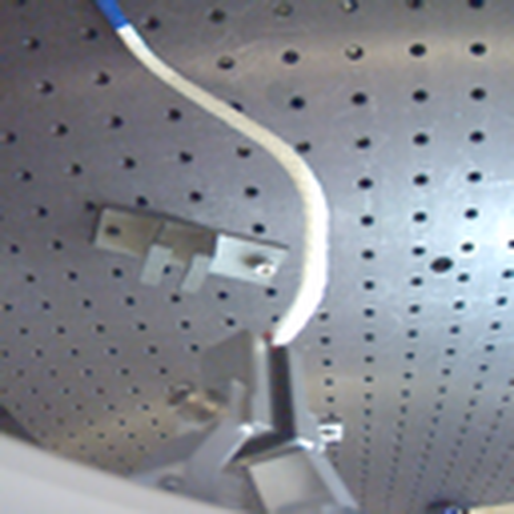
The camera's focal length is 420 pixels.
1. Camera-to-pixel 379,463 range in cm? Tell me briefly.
41.5 cm from the camera.
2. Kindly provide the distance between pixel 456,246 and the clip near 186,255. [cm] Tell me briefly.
Approximately 12.7 cm.
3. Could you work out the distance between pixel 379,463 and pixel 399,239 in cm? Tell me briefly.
Somewhere around 28.6 cm.
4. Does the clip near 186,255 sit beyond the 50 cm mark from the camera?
No.
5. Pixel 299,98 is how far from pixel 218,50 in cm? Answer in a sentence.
That's roughly 4.5 cm.
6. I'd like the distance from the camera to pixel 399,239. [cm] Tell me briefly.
Around 25.5 cm.
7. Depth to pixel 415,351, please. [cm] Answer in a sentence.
I'd estimate 31.2 cm.
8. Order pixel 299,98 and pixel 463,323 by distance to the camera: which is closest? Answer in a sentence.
Pixel 299,98 is closer.
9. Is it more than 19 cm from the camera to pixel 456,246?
Yes.
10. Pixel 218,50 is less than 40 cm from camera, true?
Yes.
